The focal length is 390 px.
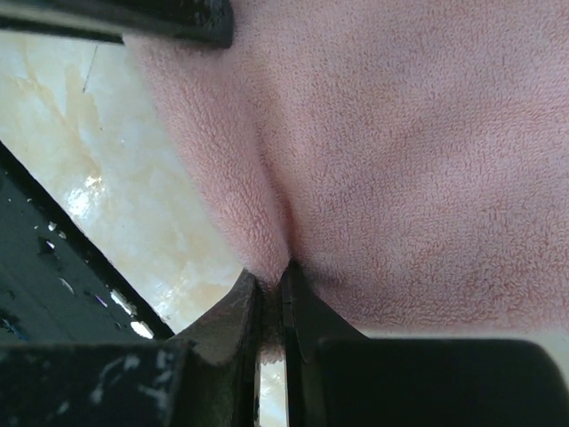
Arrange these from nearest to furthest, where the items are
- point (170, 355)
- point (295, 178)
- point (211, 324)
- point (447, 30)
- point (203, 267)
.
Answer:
point (170, 355) → point (211, 324) → point (447, 30) → point (295, 178) → point (203, 267)

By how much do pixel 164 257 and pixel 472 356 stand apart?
0.500ft

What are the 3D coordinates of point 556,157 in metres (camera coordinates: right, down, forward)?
(0.085, -0.018, 0.119)

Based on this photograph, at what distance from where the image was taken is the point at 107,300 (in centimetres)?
18.2

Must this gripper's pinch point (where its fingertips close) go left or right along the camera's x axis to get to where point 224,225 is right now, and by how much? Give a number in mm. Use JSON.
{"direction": "left", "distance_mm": 20}

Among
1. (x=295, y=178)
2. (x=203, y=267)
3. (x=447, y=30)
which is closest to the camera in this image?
(x=447, y=30)

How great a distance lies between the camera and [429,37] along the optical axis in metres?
0.118

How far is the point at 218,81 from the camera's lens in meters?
0.139

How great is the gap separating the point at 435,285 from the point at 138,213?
124mm

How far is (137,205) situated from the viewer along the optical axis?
0.543 feet

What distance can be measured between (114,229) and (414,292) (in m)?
0.130

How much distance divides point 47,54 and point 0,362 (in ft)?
0.542

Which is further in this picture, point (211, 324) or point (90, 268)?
point (90, 268)

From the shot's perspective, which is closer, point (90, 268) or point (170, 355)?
point (170, 355)

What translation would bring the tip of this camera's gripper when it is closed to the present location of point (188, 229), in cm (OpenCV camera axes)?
(-3.7, -1.5, 1.3)

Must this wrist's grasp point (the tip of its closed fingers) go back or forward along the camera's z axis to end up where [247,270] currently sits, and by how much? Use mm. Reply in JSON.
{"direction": "back", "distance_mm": 19}

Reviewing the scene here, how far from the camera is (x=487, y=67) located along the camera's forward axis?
11.7 cm

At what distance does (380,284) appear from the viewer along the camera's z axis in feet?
0.473

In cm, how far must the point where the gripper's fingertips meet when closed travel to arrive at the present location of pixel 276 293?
1.5

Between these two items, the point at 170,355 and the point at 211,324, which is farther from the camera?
the point at 211,324

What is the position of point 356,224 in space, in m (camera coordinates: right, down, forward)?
(0.027, 0.004, 0.141)

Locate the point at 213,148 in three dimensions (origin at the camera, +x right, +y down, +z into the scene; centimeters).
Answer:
(-2.6, -2.4, 14.2)

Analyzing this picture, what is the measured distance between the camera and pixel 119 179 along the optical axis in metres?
0.164

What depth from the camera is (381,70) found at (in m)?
0.124

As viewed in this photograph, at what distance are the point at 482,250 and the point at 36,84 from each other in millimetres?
189

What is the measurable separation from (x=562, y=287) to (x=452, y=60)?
84mm

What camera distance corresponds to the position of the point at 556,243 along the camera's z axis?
0.407 ft
